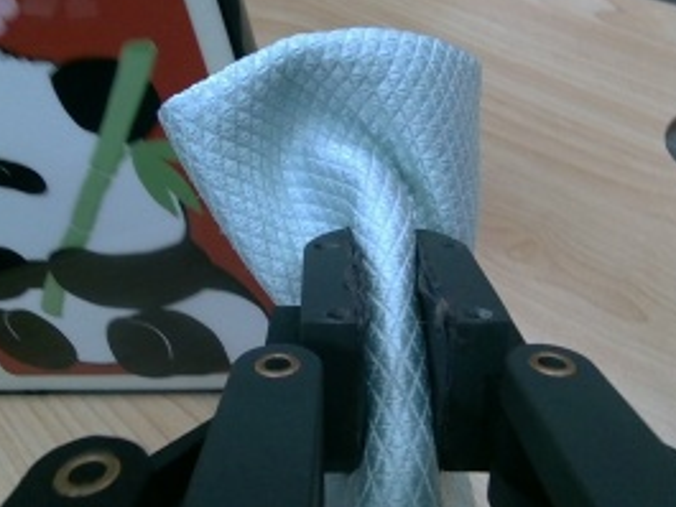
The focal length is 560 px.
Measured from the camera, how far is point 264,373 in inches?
2.71

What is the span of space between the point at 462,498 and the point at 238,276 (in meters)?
0.13

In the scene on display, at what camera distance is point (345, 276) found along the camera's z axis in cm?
8.4

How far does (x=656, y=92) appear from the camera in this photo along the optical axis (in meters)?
0.29

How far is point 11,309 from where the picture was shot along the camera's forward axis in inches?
8.85

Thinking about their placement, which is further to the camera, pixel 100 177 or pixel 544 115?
pixel 544 115

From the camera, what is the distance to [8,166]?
175 millimetres

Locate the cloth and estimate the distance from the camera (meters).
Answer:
[345,156], 0.096 meters

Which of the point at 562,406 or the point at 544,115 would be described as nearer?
the point at 562,406

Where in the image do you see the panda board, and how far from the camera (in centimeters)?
(11, 169), 17.6 centimeters

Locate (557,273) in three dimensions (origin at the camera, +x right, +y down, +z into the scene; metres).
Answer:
(0.099, 0.009, 0.250)

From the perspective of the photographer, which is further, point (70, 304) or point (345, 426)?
point (70, 304)

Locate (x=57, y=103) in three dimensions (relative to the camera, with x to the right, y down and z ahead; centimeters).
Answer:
(-8.1, -4.3, 15.7)

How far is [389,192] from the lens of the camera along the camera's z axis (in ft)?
0.31

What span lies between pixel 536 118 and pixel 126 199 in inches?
8.63

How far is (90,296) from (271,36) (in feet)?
0.79

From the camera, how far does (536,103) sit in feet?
0.99

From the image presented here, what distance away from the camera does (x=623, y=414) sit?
0.06 metres

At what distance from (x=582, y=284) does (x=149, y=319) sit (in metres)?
0.19
